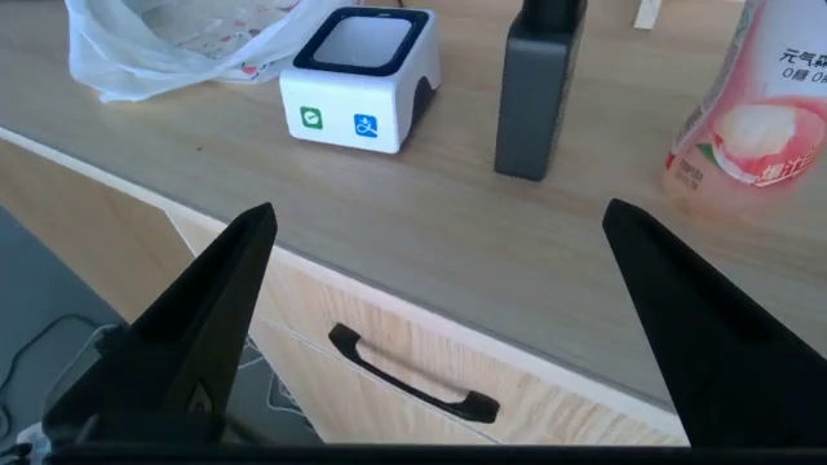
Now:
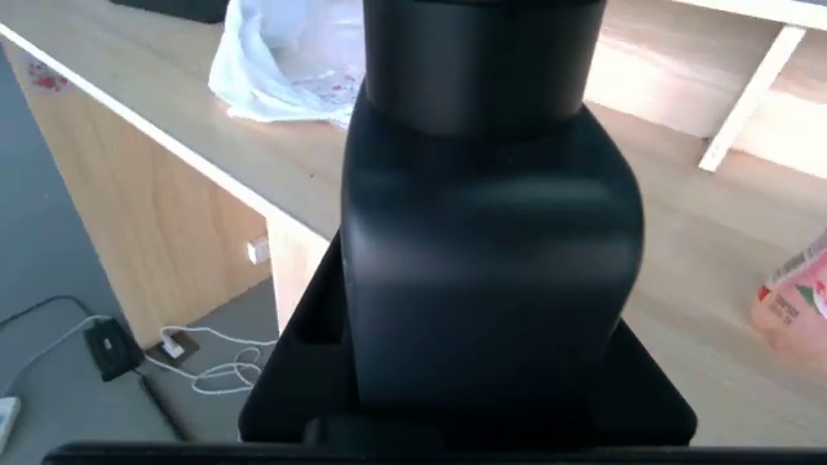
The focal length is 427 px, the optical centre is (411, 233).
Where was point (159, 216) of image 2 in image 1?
[122, 218]
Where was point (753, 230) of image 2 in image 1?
[679, 88]
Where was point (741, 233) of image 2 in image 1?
[665, 94]
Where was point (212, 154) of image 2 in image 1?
[90, 151]
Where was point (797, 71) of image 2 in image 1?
out of view
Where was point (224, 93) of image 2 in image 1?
[88, 79]
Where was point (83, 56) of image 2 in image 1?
out of view
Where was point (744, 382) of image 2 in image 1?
hidden
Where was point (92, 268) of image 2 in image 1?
[83, 282]
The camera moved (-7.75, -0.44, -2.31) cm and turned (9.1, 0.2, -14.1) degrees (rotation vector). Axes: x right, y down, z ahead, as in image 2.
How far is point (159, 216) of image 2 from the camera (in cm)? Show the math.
Same point in image 1: (122, 218)
Lens distortion: small
With the camera's turn undone = (122, 218) rotated by (-9.1, -0.2, 14.1) degrees = (126, 215)
Parallax in x = 126 − 159 = -33 px
Pixels from centre = 126 − 411 = -285 px
Depth = (focal length × move right − pixels from centre × move ahead) / parallax = (427 × (-7.75) − (-285) × (-2.31)) / (-33) = (-3309.25 − 658.35) / (-33) = -3967.6 / (-33) = 120.2 cm
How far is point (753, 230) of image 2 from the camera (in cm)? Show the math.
Same point in image 1: (679, 88)
Lens distortion: small
With the camera's turn undone = (679, 88) rotated by (-9.1, -0.2, 14.1) degrees = (688, 226)
Parallax in x = 688 − 753 = -65 px
Pixels from centre = 688 − 411 = 277 px
Depth = (focal length × move right − pixels from centre × move ahead) / parallax = (427 × (-7.75) − 277 × (-2.31)) / (-65) = (-3309.25 − (-639.87)) / (-65) = -2669.38 / (-65) = 41.1 cm
